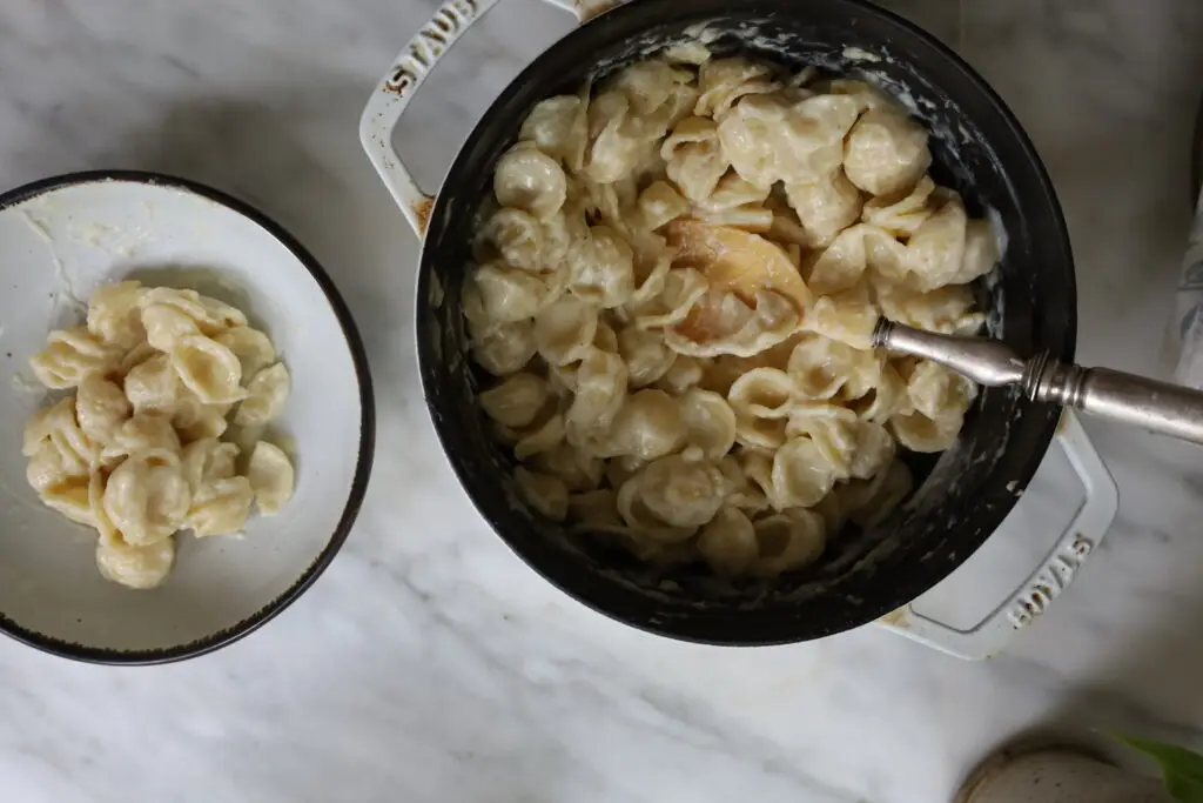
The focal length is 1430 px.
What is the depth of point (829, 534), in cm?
50.7
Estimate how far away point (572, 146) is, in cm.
46.8
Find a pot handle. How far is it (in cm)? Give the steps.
Location: (1041, 577)
Edges: (949, 654), (1108, 473)
Span in the image = √((1108 − 949)² + (654 − 473)²) = 241 px
Actual span ≈ 8.5 cm
Distance from the camera = focal length × actual span / span in the image = 1430 × 8.5 / 241 = 50.4 cm
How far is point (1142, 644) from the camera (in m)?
0.550
